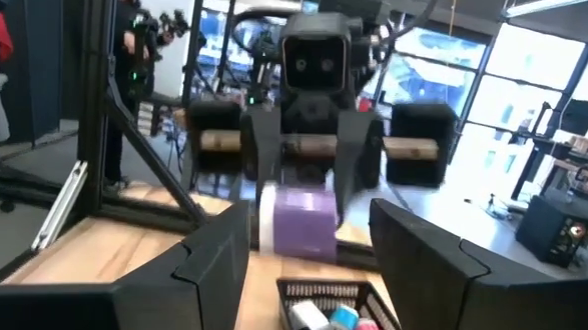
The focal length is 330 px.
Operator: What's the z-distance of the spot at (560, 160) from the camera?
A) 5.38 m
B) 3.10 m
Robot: B
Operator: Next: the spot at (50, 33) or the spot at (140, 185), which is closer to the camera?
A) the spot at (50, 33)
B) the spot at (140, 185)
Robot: B
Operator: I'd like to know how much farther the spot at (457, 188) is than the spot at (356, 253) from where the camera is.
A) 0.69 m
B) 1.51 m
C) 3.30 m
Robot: C
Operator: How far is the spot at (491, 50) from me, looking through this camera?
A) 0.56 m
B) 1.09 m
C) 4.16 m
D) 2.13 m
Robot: C
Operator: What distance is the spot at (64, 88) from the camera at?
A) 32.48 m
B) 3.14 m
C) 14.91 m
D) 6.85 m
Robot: B
